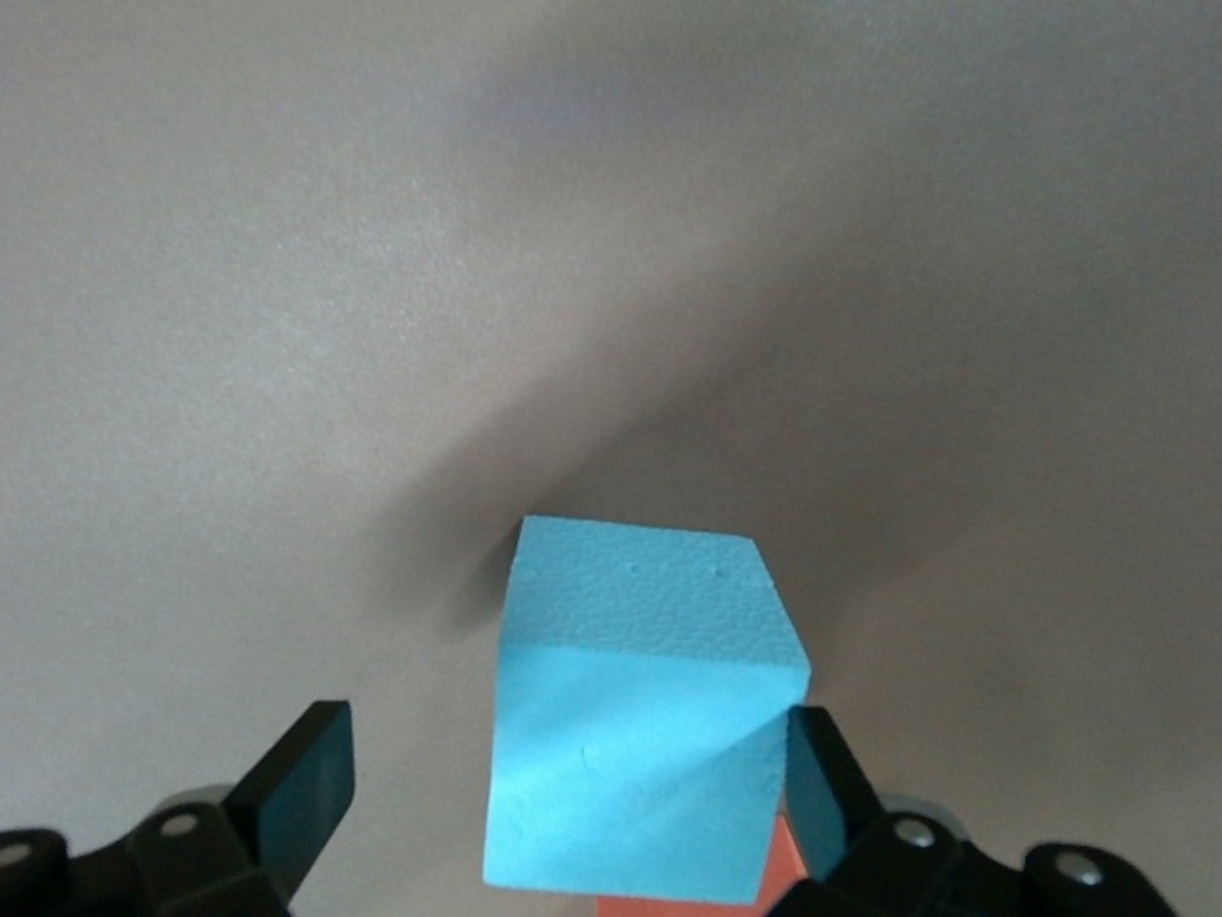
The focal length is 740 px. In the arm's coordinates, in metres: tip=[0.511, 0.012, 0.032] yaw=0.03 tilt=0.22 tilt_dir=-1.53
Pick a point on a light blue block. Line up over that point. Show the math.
Light blue block: pixel (655, 669)
Where the gripper would land: (570, 746)
Gap right in the image: about 0.018 m
Gap up in the image: about 0.030 m
Image right, in the arm's axes = (cos(yaw), sin(yaw)) = (cos(0.03), sin(0.03)) = (1.000, 0.030)
Image up, in the arm's axes = (-sin(yaw), cos(yaw)) = (-0.030, 1.000)
Move = gap right * image right + gap up * image up = 0.018 * (1.000, 0.030) + 0.030 * (-0.030, 1.000) = (0.017, 0.031) m
Target = tip + move = (0.511, 0.012) + (0.017, 0.031) = (0.528, 0.043) m
Distance to move = sqrt(0.017^2 + 0.031^2) = 0.035 m
Lined up to begin with (within 0.02 m)? 0.035 >= 0.02, so no
